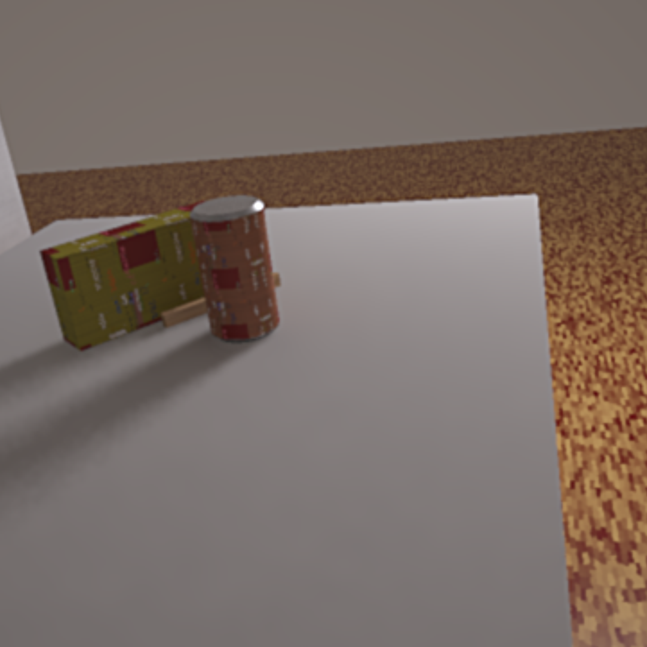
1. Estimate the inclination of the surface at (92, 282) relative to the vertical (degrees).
0
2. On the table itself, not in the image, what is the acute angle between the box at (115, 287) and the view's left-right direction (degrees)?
40
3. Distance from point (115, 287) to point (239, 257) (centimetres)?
14.3
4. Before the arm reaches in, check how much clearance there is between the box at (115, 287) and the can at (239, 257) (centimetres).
5.8
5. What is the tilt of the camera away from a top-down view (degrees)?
66
